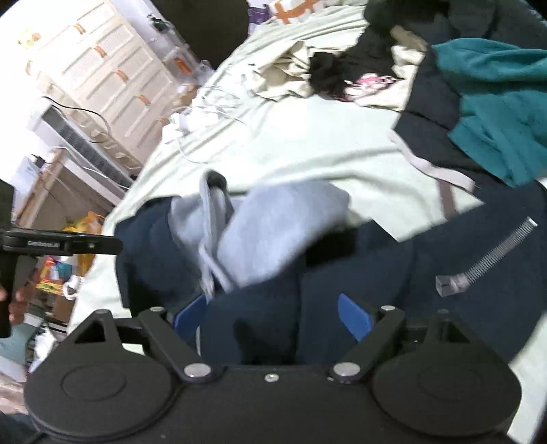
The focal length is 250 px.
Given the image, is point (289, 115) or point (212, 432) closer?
point (212, 432)

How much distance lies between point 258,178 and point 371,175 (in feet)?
0.712

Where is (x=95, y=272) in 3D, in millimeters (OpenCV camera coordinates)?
(-519, 105, 610)

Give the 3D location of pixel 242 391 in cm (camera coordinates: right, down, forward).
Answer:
(-0.7, 3.5, 5.0)

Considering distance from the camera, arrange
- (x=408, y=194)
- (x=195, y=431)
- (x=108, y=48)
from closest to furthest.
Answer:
(x=195, y=431) < (x=408, y=194) < (x=108, y=48)

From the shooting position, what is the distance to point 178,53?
1.656 meters

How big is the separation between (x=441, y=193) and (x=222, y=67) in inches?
39.11

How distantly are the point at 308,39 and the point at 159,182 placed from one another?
788mm

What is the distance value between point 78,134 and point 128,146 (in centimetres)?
38.3

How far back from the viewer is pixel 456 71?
27.4cm

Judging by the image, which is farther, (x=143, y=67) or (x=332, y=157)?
(x=143, y=67)

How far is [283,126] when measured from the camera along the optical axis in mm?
559

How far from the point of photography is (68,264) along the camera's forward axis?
2.830 ft

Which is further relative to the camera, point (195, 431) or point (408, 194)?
point (408, 194)

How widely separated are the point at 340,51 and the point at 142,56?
1577 mm

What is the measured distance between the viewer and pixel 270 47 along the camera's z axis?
855 mm

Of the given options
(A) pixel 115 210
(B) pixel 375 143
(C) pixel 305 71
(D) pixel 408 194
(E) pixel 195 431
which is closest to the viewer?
(E) pixel 195 431

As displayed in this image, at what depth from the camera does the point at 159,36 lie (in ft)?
4.783

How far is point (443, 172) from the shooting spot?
1.106ft

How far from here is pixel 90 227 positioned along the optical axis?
110.2 cm

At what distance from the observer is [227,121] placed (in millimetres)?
651

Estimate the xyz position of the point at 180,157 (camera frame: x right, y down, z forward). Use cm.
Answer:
(-26.1, -21.8, 65.8)

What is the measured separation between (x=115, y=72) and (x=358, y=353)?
1.912 meters
